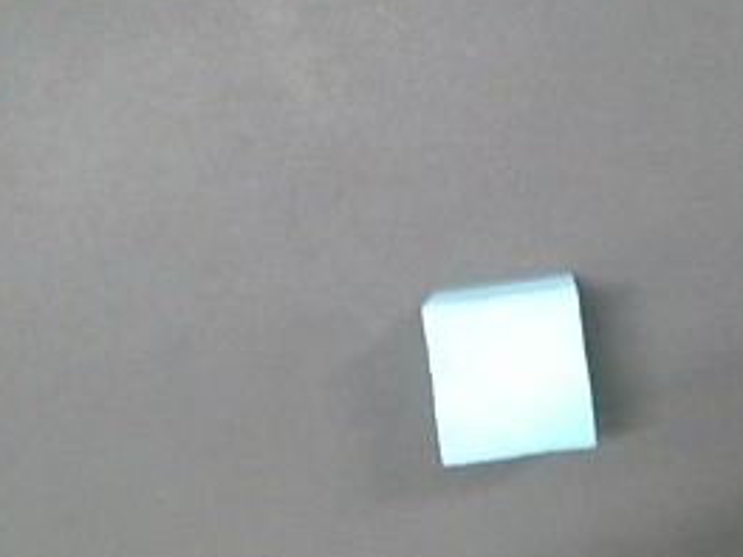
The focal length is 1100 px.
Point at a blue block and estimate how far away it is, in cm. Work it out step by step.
Position in the image: (507, 346)
Edge pixels: (433, 380), (587, 360)
Span in pixels = sqrt((587 - 433)^2 + (380 - 360)^2) = 155 px
Actual span ≈ 5.7 cm
Distance = focal length * actual span / span in pixels = 1100 * 5.7 / 155 = 40.5 cm
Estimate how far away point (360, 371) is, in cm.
46.3
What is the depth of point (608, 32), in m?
0.434
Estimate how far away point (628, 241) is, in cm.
45.1
